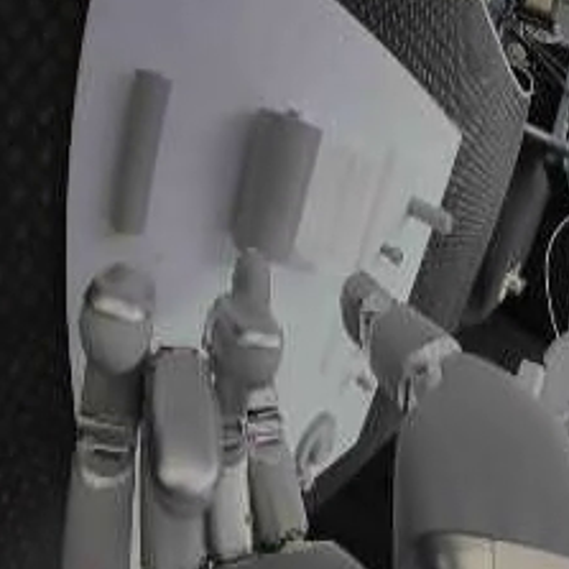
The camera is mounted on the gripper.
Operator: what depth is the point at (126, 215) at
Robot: 12.6 centimetres
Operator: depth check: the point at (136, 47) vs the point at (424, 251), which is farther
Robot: the point at (424, 251)
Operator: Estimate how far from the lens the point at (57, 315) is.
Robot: 13.4 centimetres
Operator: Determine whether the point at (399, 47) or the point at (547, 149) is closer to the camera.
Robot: the point at (399, 47)
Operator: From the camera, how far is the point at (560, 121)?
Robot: 92.4 centimetres
